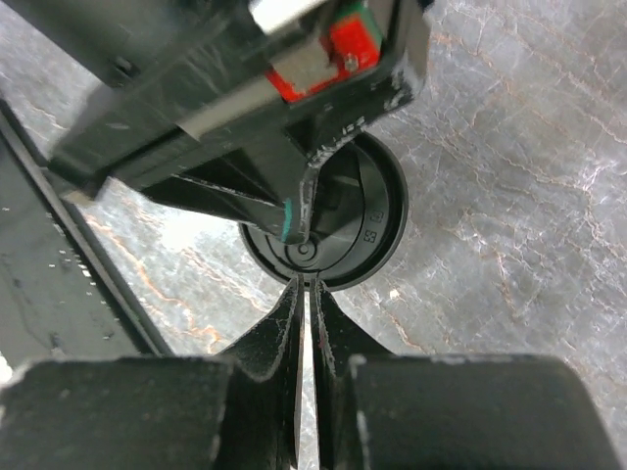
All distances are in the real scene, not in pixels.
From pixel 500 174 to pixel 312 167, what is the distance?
0.693 feet

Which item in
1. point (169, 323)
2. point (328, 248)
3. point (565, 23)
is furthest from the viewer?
point (169, 323)

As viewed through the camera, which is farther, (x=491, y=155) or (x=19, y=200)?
(x=19, y=200)

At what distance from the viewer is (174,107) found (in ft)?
0.25

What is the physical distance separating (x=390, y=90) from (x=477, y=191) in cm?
22.6

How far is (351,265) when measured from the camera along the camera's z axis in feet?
0.61

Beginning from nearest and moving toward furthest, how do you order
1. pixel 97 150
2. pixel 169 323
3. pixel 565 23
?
1. pixel 97 150
2. pixel 565 23
3. pixel 169 323

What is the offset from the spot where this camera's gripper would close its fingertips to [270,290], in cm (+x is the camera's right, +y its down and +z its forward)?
(-3.0, 2.2, 15.1)

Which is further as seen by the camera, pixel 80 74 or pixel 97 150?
pixel 80 74

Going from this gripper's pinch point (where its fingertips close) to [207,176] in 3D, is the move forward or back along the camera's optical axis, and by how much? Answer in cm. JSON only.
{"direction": "back", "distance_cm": 2.4}

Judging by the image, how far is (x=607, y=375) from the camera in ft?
0.11

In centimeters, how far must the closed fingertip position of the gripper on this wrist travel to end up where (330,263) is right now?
4.1

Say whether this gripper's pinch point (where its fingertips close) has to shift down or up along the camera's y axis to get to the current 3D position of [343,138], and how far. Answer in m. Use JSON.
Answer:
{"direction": "up", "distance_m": 0.043}

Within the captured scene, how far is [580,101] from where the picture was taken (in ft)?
0.85

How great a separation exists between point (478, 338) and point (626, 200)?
0.14 meters

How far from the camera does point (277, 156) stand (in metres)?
0.11

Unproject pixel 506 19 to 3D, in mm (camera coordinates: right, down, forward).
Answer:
(136, -151, 263)

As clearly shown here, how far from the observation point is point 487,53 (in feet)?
0.87

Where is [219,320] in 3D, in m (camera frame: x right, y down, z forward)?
(-0.074, 0.068, 0.309)

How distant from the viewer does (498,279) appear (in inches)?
10.75

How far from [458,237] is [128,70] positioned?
0.805 feet

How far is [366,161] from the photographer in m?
0.18

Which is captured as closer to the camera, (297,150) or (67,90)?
(297,150)

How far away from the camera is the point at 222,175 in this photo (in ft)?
0.42

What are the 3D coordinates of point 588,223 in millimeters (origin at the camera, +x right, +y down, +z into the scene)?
(191, -8, 262)

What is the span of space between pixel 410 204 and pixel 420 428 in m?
0.26

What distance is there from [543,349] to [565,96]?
0.18m
